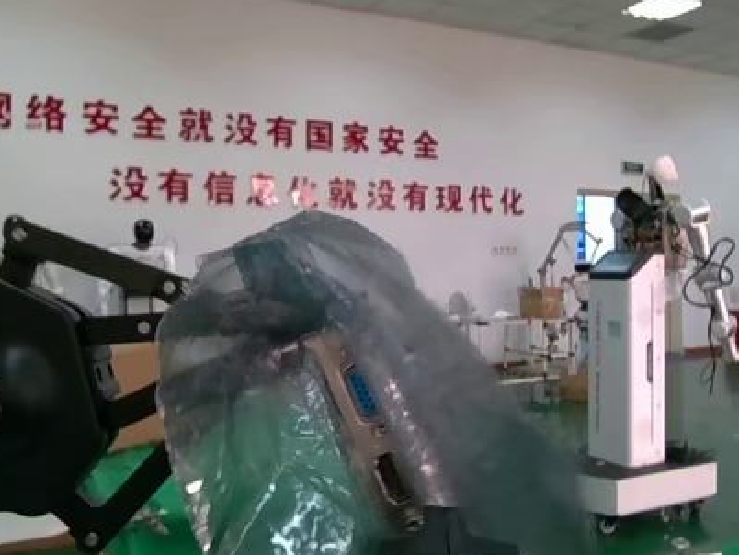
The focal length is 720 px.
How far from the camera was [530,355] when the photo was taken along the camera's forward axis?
21.363 ft

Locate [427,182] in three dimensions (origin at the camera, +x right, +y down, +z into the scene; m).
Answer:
(0.544, -0.882, 6.672)

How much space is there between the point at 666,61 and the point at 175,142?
516.0 centimetres

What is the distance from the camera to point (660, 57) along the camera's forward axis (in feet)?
24.318

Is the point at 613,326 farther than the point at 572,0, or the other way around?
the point at 572,0

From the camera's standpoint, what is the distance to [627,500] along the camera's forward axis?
2.981 metres

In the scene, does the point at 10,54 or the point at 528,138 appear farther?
the point at 528,138

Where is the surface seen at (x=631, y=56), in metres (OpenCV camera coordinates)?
(2.762, -2.337, 7.397)

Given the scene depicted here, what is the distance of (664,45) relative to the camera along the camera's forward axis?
7098mm

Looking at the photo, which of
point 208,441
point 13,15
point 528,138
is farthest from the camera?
point 528,138

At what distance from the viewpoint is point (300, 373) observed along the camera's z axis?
0.222 metres

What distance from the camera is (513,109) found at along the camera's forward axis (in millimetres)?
6974

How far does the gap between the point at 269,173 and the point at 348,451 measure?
6.157m

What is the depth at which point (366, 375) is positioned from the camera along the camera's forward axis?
21.2cm

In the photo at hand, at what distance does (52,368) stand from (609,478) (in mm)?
3099

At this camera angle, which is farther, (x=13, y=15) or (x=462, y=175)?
(x=462, y=175)

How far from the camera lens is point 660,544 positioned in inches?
114.91

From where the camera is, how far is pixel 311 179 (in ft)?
20.863

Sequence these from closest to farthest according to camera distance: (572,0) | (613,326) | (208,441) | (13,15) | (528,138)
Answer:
(208,441) < (613,326) < (13,15) < (572,0) < (528,138)

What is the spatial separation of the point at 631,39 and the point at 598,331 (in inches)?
192.29

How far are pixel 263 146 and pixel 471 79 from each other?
2.122 m

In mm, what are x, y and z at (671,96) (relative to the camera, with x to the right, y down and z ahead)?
(3276, -1963, 7589)

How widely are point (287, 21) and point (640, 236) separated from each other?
4002mm
